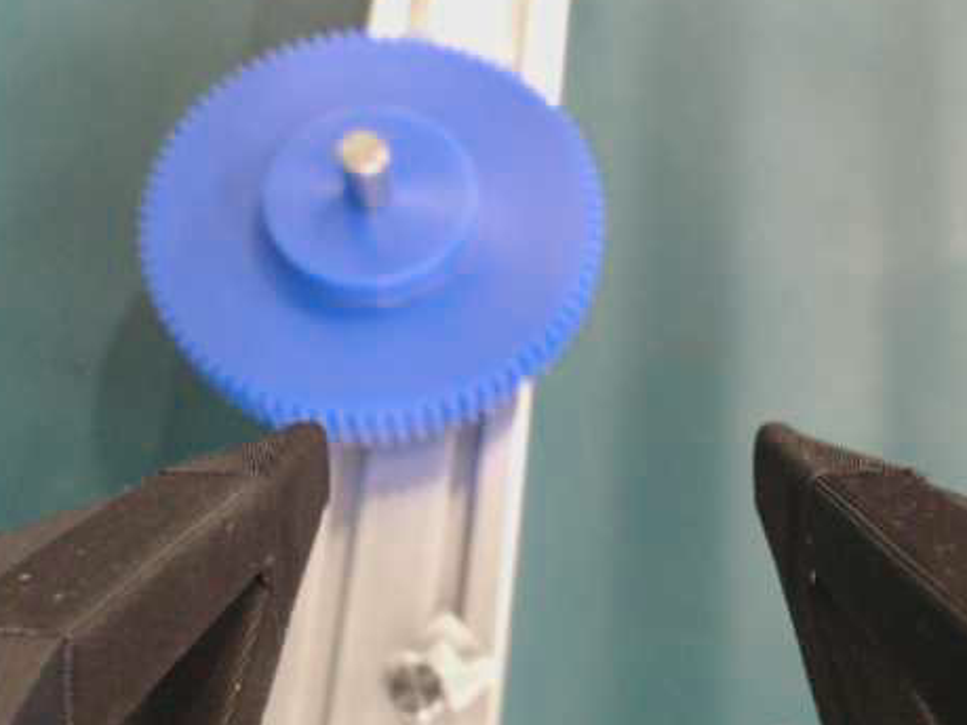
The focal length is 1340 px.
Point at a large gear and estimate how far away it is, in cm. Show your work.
Position in the image: (386, 323)
Endpoints: (149, 185), (593, 292)
Size in pixels = sqrt((593 - 149)^2 + (292 - 185)^2) = 457 px
Actual size ≈ 12.4 cm
Depth = focal length * actual size / size in pixels = 1340 * 12.4 / 457 = 36.4 cm
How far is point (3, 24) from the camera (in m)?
0.452
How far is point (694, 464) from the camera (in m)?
0.384
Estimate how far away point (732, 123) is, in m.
0.442
